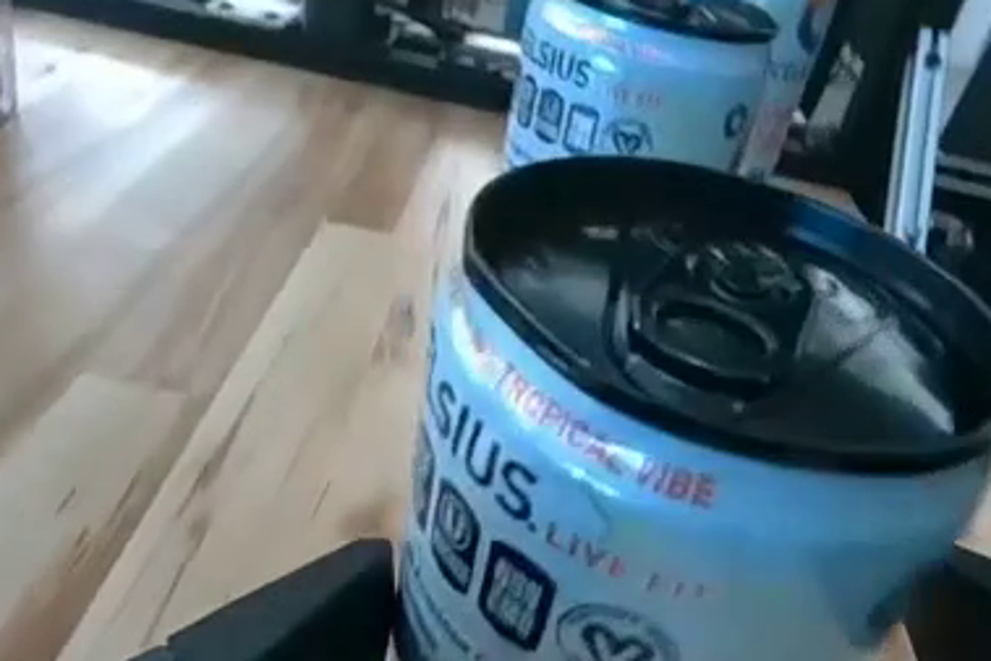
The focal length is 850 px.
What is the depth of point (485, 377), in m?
0.072
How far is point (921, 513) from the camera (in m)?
0.072
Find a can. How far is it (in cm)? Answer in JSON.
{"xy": [725, 390], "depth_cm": 7.2}
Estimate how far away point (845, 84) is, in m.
0.573
